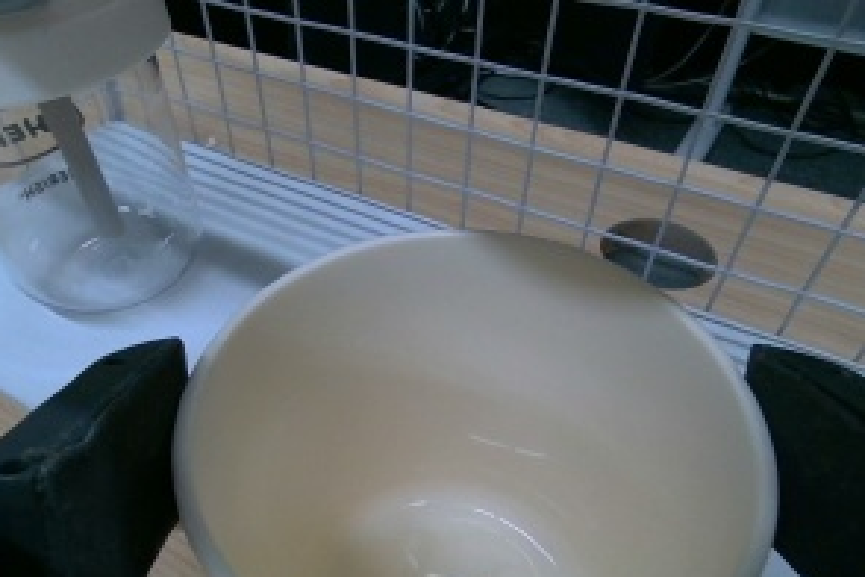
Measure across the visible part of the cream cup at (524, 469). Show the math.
True span ≈ 7.7 cm
Edge pixels: (175, 469), (772, 469)
Apparent span = 772 - 175 = 597 px
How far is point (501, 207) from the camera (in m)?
0.296
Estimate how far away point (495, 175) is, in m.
0.317
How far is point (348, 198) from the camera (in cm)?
27.8
